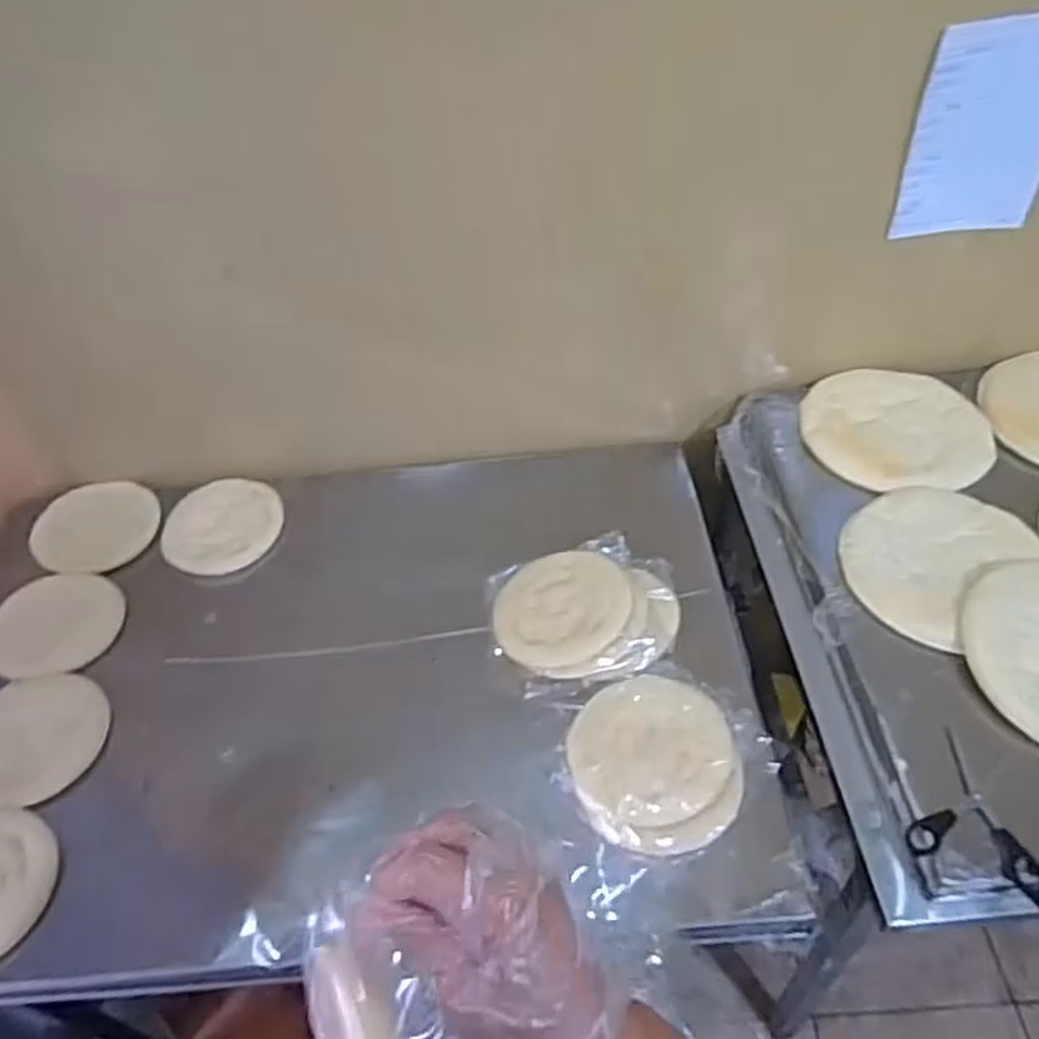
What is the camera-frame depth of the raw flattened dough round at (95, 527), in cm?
106.0
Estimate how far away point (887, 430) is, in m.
0.950
